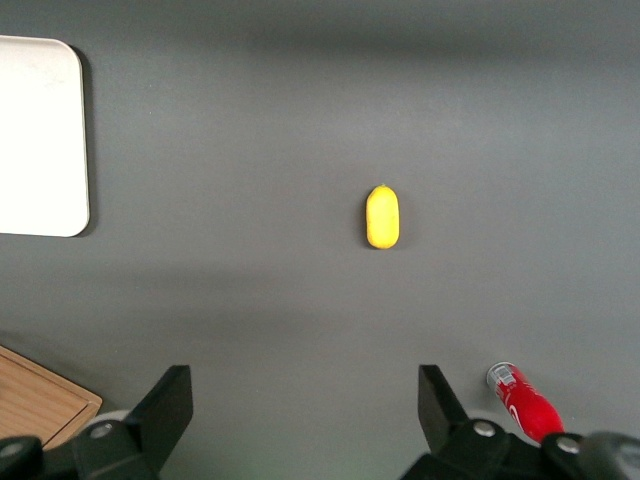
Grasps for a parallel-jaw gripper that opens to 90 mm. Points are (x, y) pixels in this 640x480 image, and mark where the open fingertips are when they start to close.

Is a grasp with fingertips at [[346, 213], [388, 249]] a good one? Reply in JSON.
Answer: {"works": false, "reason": "slips"}

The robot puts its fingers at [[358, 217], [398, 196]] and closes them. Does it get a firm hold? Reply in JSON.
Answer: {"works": true}

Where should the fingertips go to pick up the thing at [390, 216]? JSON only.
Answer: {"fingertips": [[358, 216], [402, 214]]}

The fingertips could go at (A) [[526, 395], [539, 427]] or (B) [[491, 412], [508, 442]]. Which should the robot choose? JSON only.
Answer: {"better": "A", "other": "misses"}

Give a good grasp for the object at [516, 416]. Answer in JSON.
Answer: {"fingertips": [[511, 421], [559, 405]]}

